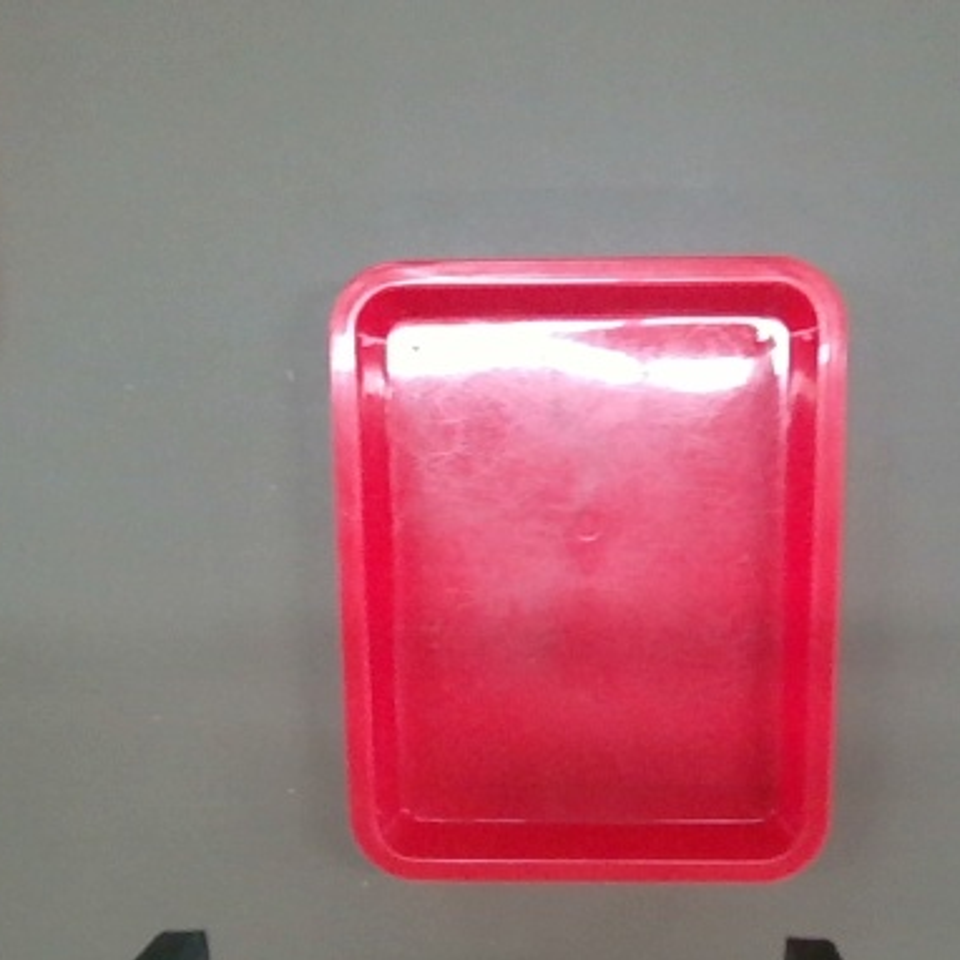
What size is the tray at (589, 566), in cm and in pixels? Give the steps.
Real size: about 33.1 cm
Opposite edges: (589, 260), (589, 880)
Size in the image = 880 - 260 = 620 px
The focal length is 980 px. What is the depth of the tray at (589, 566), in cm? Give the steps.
Distance = focal length * real size / size in the image = 980 * 33.1 / 620 = 52.3 cm
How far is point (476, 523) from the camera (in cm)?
54.0
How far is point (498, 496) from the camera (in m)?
0.537
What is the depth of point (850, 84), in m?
0.501
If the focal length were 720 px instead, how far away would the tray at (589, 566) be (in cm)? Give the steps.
Distance = focal length * real size / size in the image = 720 * 33.1 / 620 = 38.4 cm
